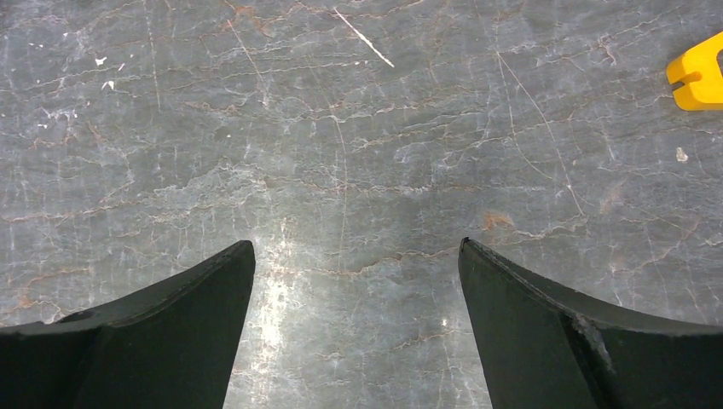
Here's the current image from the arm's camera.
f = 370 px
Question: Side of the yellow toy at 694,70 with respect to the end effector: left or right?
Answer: Should be right.

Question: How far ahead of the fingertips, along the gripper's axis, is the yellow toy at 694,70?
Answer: 0.125 m more.

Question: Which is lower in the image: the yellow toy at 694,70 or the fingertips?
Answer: The fingertips are lower in the image.

